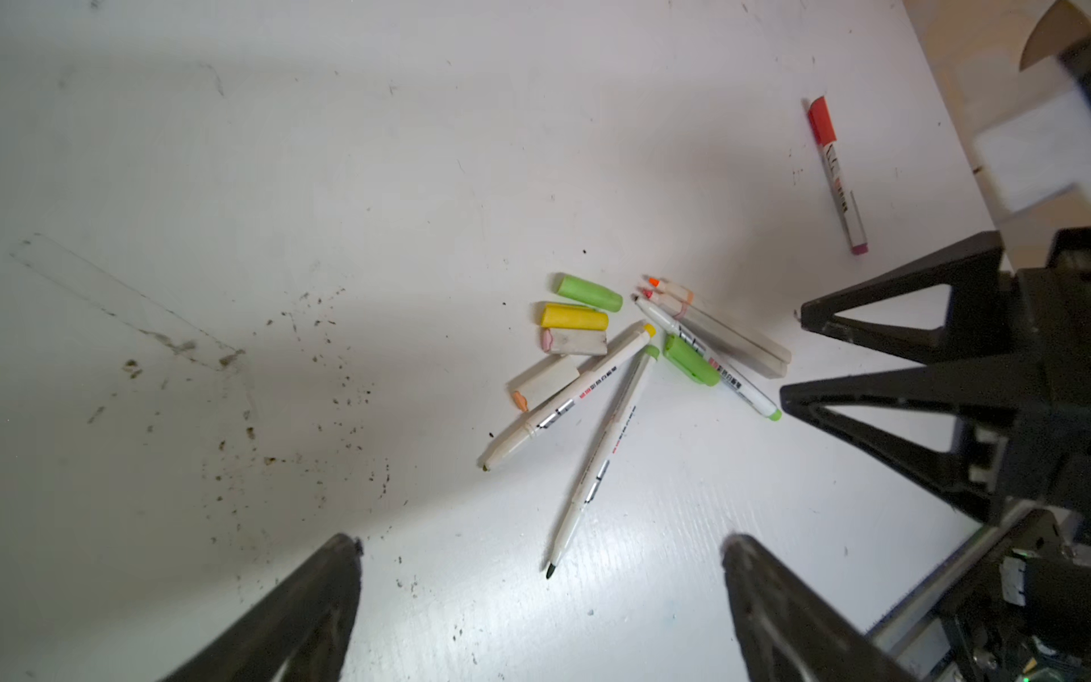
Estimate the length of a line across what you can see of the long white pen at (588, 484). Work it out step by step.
Physical size ~ 13.5 cm
Edge pixels: (546, 575), (654, 347)
Apparent size = sqrt((654 - 546)**2 + (575 - 347)**2) = 252 px
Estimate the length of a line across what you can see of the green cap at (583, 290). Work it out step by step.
Physical size ~ 4.1 cm
Edge pixels: (560, 283), (622, 304)
Apparent size = sqrt((622 - 560)**2 + (304 - 283)**2) = 65 px
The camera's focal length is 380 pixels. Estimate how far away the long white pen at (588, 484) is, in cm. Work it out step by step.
Distance = focal length * physical size / apparent size = 380 * 13.5 / 252 = 20.4 cm
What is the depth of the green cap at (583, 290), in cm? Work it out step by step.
Distance = focal length * physical size / apparent size = 380 * 4.1 / 65 = 24.0 cm
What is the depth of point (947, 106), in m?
0.521
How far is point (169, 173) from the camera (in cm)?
17.3
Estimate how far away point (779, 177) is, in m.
0.330
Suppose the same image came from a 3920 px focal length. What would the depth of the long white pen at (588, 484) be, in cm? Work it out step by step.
Distance = focal length * physical size / apparent size = 3920 * 13.5 / 252 = 210.0 cm
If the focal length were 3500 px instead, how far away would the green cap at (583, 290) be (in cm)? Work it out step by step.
Distance = focal length * physical size / apparent size = 3500 * 4.1 / 65 = 220.8 cm
